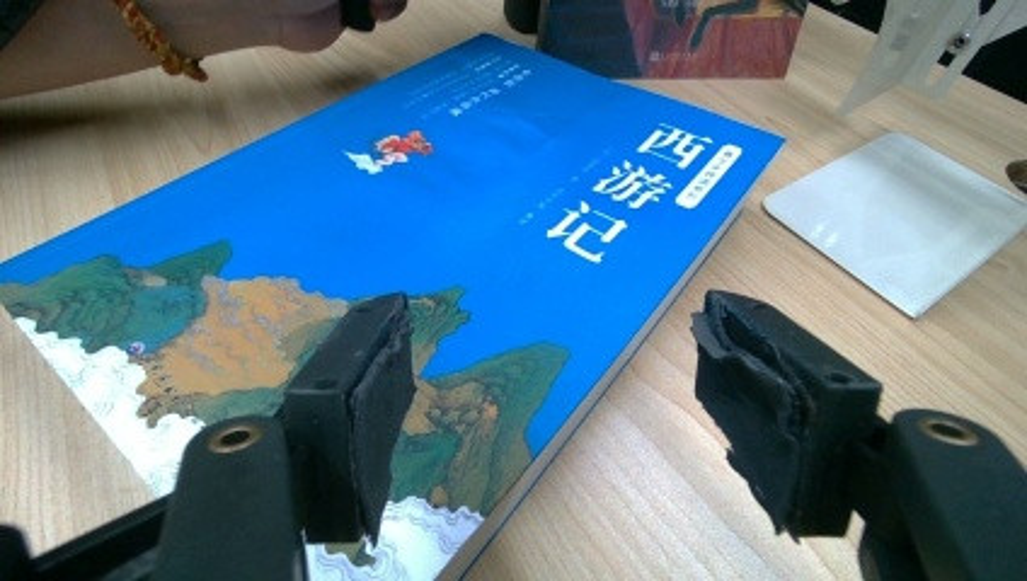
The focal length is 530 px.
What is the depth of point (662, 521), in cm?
16.0
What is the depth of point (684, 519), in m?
0.161
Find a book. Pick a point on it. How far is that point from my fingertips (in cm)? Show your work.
Where the fingertips would meet: pixel (554, 321), depth ≈ 11.2 cm
Book: pixel (628, 39), depth ≈ 31.6 cm
Forward = object depth - fingertip depth = 31.6 - 11.2 = 20.4 cm
Right of the fingertips ≈ 6.1 cm
Down from the fingertips ≈ -15.8 cm
Straight-line distance = √(forward² + right² + down²) = √(20.4² + 6.1² + (-15.8)²) = 26.5 cm
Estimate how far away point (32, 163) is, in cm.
23.9
